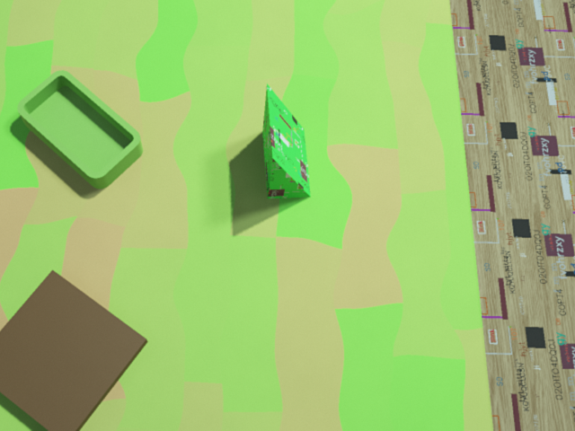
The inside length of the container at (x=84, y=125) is 2.8 inches.
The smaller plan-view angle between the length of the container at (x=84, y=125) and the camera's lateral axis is 41°.
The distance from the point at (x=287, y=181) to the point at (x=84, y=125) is 5.7 inches.
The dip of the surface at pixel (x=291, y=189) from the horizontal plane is 90°.
